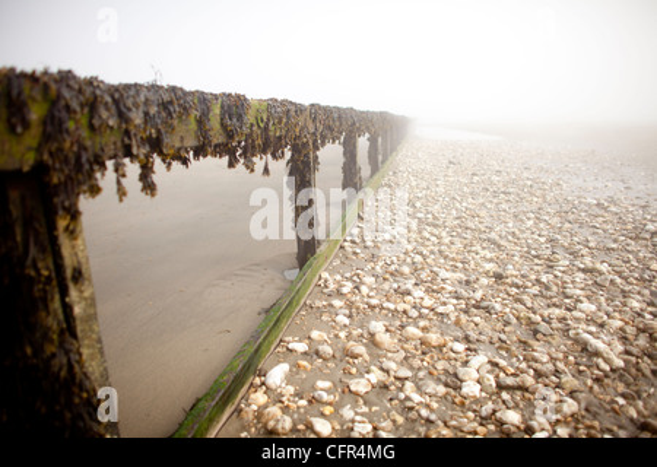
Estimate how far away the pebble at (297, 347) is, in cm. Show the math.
Opposite edges: (287, 346), (308, 348)
Actual size ≈ 20.4 cm
Size in the image = √((308 − 287)² + (348 − 346)²) = 21 px
Focal length ≈ 330 px
Distance from the camera = focal length × actual size / size in the image = 330 × 20.4 / 21 = 320.6 cm
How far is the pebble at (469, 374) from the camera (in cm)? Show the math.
Opposite edges: (456, 374), (478, 373)
Actual size ≈ 18.9 cm
Size in the image = √((478 − 456)² + (374 − 373)²) = 22 px
Distance from the camera = focal length × actual size / size in the image = 330 × 18.9 / 22 = 283.5 cm
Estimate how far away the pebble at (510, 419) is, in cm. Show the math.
Opposite edges: (495, 414), (522, 420)
Actual size ≈ 20.3 cm
Size in the image = √((522 − 495)² + (420 − 414)²) = 28 px
Distance from the camera = focal length × actual size / size in the image = 330 × 20.3 / 28 = 239.2 cm
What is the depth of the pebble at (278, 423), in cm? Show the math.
Opposite edges: (266, 425), (293, 425)
Actual size ≈ 18.5 cm
Size in the image = 293 − 266 = 27 px
Distance from the camera = focal length × actual size / size in the image = 330 × 18.5 / 27 = 226.1 cm
